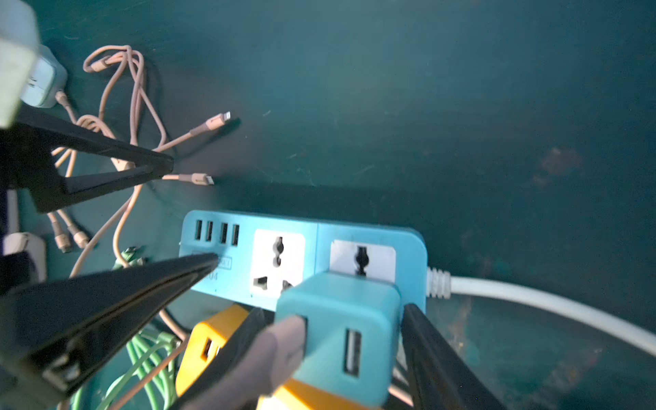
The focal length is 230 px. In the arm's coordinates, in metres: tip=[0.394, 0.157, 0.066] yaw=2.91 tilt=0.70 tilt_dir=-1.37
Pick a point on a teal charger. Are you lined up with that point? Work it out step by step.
Teal charger: pixel (341, 326)
Going straight down, the gripper lands at: (329, 323)
Offset right in the picture ≈ 0.009 m
Offset up in the picture ≈ 0.005 m
Picture right, in the arm's axes = (cos(yaw), sin(yaw)) = (cos(2.91), sin(2.91)) = (-0.973, 0.230)
Picture up, in the arm's axes = (-sin(yaw), cos(yaw)) = (-0.230, -0.973)
Move = offset right * picture right + offset up * picture up = 0.009 * (-0.973, 0.230) + 0.005 * (-0.230, -0.973) = (-0.010, -0.003) m
Target = tip + move = (0.394, 0.157) + (-0.010, -0.003) = (0.384, 0.154) m
Length of the move = sqrt((-0.010)^2 + (-0.003)^2) = 0.010 m
Lined up (within 0.02 m)? 0.010 < 0.02, so yes
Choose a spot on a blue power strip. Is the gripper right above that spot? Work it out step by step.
Blue power strip: pixel (305, 227)
Going straight down, the gripper lands at: (329, 323)
Offset right in the picture ≈ -0.022 m
Offset up in the picture ≈ 0.038 m
Picture right, in the arm's axes = (cos(yaw), sin(yaw)) = (cos(2.91), sin(2.91)) = (-0.973, 0.230)
Picture up, in the arm's axes = (-sin(yaw), cos(yaw)) = (-0.230, -0.973)
Move = offset right * picture right + offset up * picture up = -0.022 * (-0.973, 0.230) + 0.038 * (-0.230, -0.973) = (0.013, -0.042) m
Target = tip + move = (0.394, 0.157) + (0.013, -0.042) = (0.407, 0.115) m
Length of the move = sqrt(0.013^2 + (-0.042)^2) = 0.044 m
Lined up (within 0.02 m)? 0.044 >= 0.02, so no
